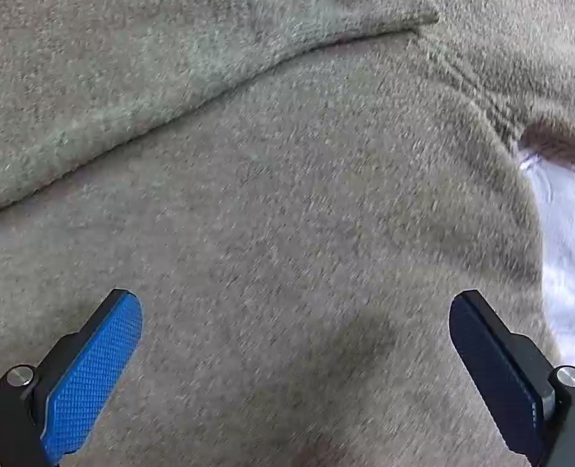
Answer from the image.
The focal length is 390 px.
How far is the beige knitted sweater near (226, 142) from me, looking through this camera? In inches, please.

Around 5.4in

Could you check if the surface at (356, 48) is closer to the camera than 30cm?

Yes

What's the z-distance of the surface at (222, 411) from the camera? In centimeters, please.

Around 12.3cm

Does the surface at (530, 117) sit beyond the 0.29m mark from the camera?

No

